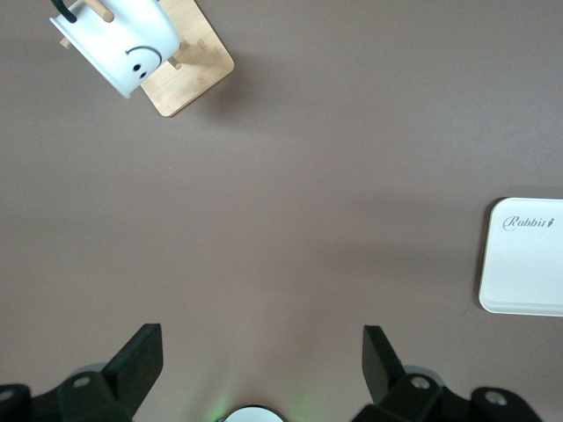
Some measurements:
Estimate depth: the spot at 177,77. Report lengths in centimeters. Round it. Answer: Looks like 59 cm.
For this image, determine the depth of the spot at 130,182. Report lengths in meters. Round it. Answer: About 0.64 m from the camera.
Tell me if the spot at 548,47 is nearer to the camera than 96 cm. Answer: yes
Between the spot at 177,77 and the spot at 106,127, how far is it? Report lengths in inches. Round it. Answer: The distance is about 7 in.
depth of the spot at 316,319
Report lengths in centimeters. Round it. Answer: Depth: 67 cm.
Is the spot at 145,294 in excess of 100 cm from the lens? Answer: no
